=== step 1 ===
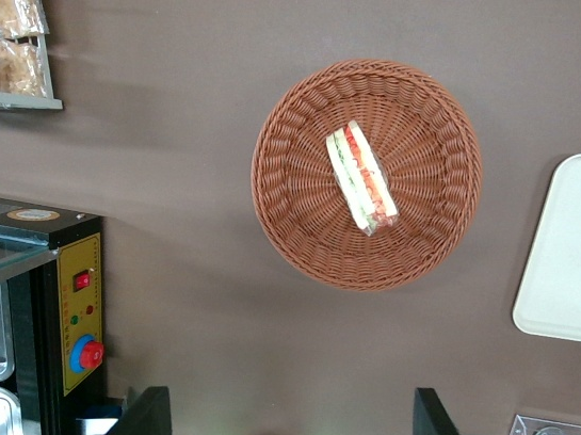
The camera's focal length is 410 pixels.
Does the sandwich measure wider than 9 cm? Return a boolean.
false
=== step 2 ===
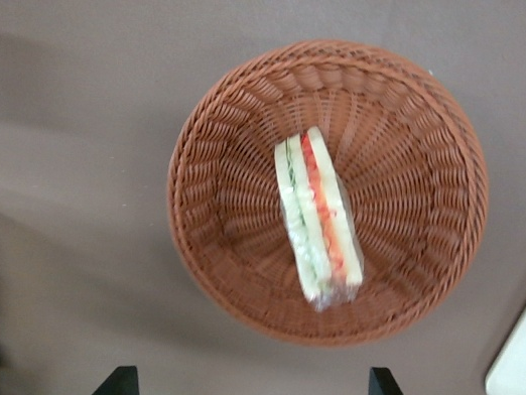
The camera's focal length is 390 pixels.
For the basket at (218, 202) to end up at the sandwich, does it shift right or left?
right
